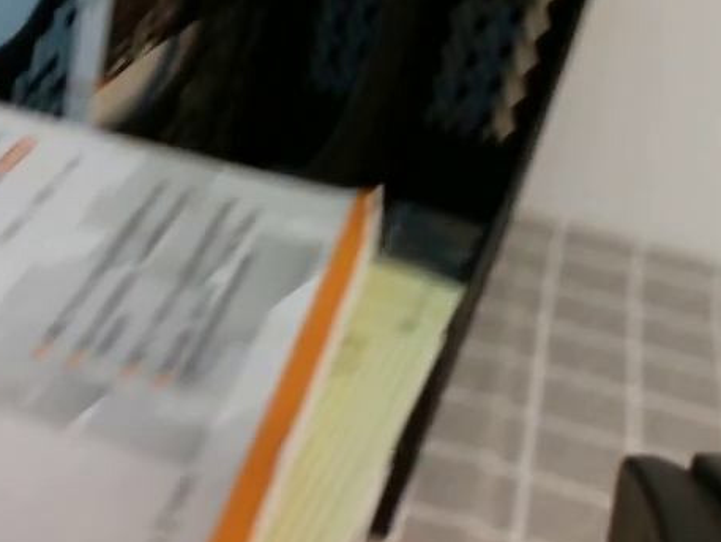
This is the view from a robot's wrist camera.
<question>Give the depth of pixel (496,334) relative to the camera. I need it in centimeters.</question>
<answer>52.7</answer>
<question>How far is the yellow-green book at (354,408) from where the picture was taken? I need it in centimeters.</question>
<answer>26.1</answer>
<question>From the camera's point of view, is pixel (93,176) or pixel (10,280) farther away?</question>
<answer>pixel (93,176)</answer>
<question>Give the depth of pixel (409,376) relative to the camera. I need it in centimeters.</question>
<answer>27.7</answer>
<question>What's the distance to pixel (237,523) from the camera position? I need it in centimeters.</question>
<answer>20.2</answer>
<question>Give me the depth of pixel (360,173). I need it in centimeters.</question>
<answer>50.1</answer>
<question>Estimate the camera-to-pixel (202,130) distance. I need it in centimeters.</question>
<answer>52.6</answer>
